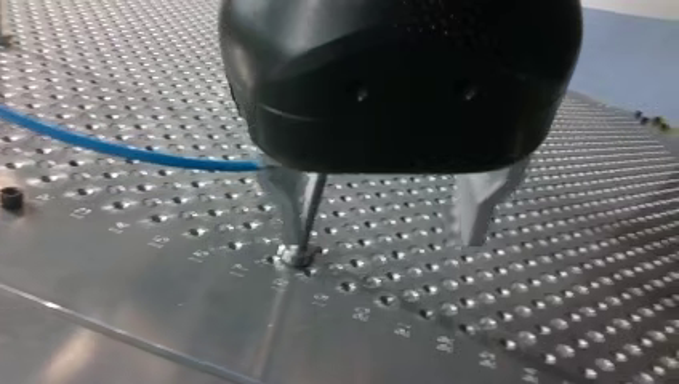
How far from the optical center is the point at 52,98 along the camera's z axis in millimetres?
318

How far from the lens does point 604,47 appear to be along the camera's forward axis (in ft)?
3.563

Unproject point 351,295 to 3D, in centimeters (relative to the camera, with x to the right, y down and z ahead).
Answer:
(0.4, 4.4, 23.0)

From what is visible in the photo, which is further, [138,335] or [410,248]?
[410,248]

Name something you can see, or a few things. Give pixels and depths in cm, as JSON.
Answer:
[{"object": "thin post", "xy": [297, 255], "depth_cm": 23.6}]

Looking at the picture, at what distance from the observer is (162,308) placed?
0.194 metres

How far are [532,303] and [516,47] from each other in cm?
21.6

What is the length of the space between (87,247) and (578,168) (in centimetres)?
43.0

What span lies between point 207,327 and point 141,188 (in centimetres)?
10.5

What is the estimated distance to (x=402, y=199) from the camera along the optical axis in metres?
0.323

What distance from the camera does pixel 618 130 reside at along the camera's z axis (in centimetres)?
65.5

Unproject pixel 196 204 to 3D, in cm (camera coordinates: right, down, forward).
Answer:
(-7.8, 0.1, 25.8)

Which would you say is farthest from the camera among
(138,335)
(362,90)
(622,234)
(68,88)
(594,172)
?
(594,172)

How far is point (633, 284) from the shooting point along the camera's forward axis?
0.311 metres

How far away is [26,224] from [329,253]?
137 mm

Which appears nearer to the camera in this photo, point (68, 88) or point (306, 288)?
point (306, 288)

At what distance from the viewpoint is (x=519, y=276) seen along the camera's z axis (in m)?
0.284

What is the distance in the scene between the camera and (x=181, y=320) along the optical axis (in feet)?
0.627
